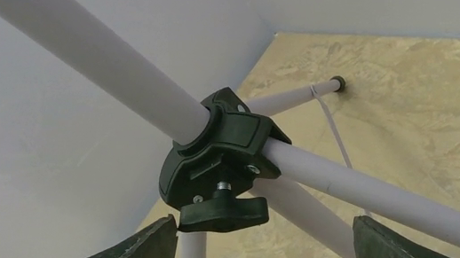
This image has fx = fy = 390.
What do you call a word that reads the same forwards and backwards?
A palindrome
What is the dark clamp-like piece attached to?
The pale tubes or poles
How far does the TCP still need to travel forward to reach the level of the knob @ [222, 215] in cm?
0.7 centimeters
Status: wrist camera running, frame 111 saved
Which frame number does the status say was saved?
The status says frame 111 was saved.
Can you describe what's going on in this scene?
Several pale tubes meet at a black plastic joint that has a hand-turned knob on its underside. Behind them are a mottled tan surface and a plain grey area, and dark shapes poke in at the bottom edge.
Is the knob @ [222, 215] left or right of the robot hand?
left
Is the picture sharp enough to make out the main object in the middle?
Yes, the object in the middle is reasonably clear, though the image is low resolution and a bit soft.
